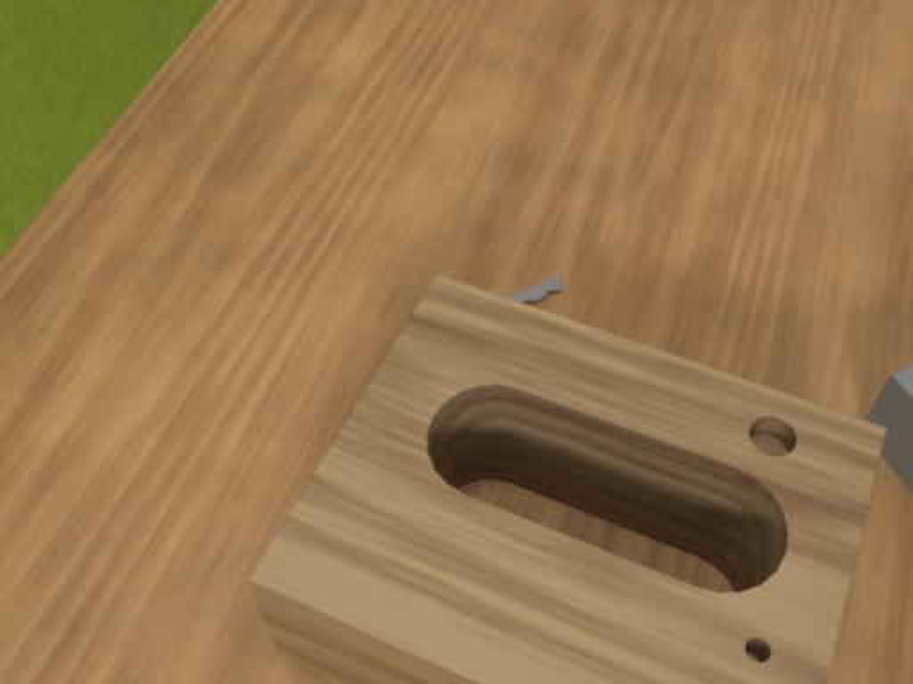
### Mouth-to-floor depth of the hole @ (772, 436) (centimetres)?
1

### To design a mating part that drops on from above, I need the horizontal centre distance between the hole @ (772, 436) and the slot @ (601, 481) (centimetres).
5

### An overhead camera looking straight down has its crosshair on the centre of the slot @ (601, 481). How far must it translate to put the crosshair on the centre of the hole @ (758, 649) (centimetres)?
6

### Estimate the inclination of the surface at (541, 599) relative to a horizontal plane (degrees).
0

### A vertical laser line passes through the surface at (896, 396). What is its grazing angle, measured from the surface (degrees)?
1

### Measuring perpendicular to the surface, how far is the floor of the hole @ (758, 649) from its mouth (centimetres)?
1

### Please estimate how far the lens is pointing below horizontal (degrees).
53

